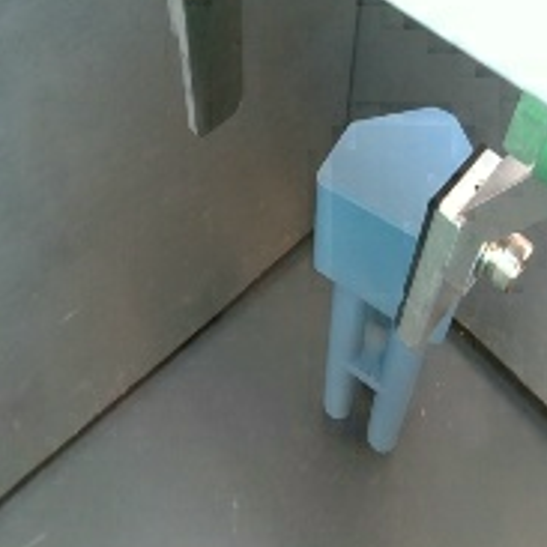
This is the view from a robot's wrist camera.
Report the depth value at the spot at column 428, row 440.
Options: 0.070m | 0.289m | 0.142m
0.289m
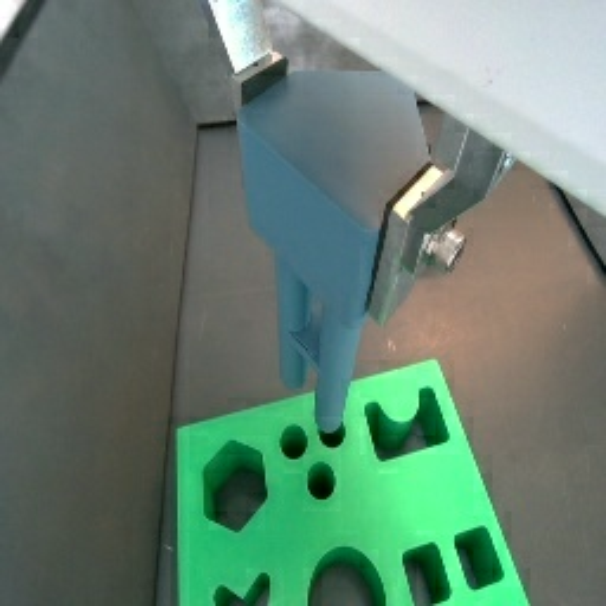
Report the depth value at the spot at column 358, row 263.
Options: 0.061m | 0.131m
0.131m
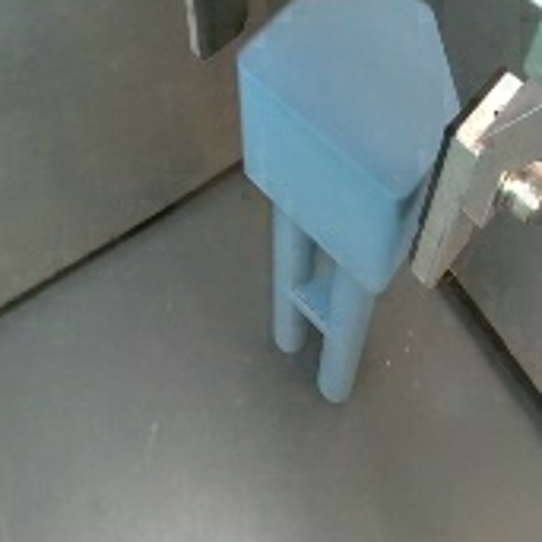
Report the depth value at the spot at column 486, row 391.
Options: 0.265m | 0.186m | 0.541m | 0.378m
0.265m
